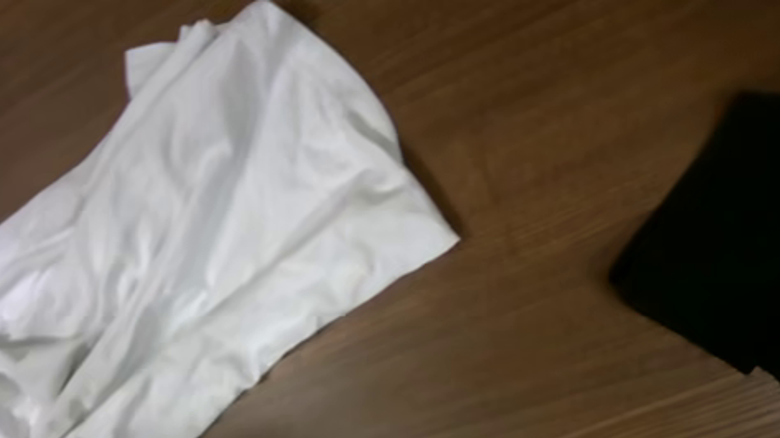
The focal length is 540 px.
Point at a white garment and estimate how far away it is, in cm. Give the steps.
Location: (241, 216)
Endpoints: (41, 192), (213, 419)
Span in the image = sqrt((213 - 41)^2 + (419 - 192)^2) = 285 px
Actual span ≈ 23.1 cm
Distance from the camera = focal length * actual span / span in the image = 540 * 23.1 / 285 = 43.8 cm
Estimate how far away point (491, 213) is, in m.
0.366
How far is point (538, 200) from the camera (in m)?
0.359
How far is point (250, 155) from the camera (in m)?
0.393
